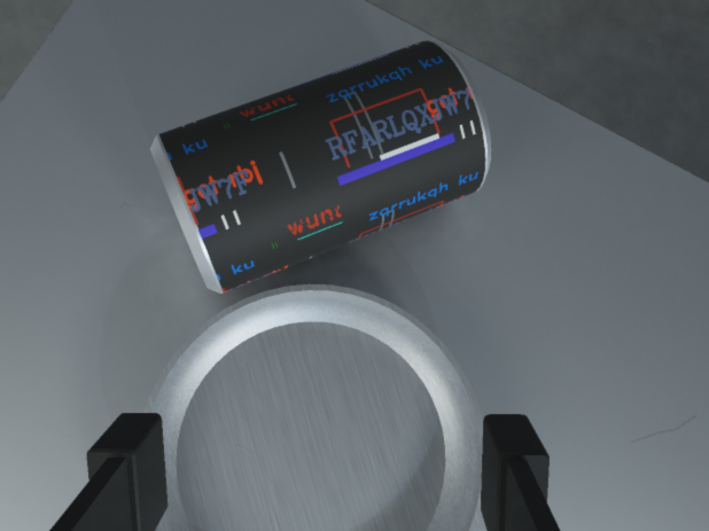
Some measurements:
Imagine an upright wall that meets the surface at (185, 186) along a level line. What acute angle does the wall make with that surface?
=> 89°.
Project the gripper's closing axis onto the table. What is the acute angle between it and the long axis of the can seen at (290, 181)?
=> 24°.
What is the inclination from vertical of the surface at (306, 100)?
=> 60°.
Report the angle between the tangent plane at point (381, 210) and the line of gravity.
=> 26°.
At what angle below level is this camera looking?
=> 76°.
